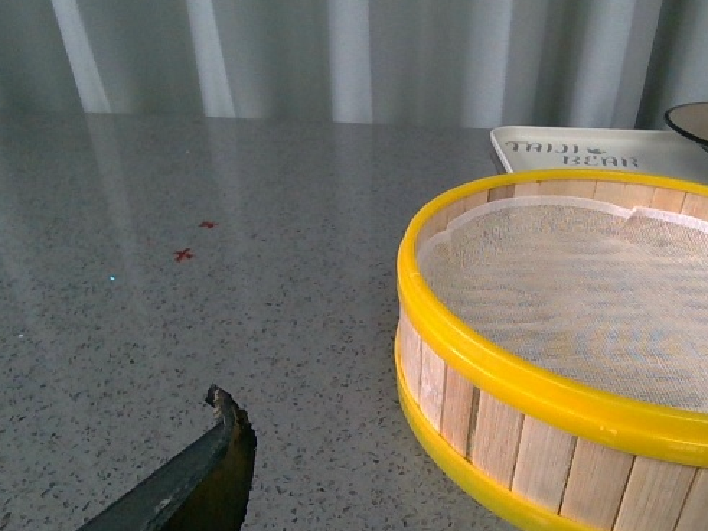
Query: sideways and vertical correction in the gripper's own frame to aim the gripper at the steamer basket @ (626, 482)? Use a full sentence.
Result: To line the gripper up with the steamer basket @ (626, 482) in its own frame, it should move 2.0 inches right and 2.6 inches down.
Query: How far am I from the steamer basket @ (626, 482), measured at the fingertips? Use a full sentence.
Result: The distance from the fingertips to the steamer basket is 3.8 inches.
